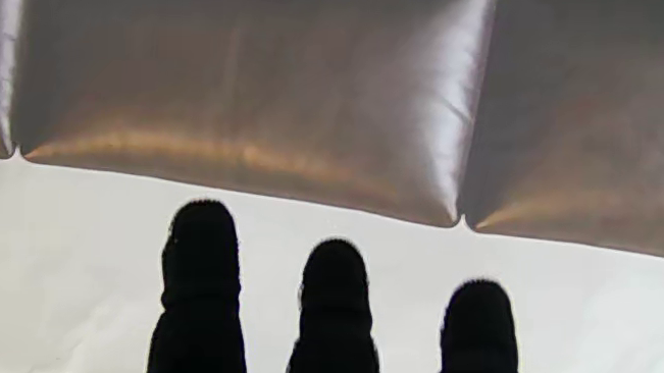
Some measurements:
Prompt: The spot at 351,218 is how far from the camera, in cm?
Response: 44.5 cm

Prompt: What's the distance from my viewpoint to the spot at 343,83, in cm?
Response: 43.8 cm

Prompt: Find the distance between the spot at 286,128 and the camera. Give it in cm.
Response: 44.6 cm

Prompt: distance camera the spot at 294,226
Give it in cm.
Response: 45.2 cm

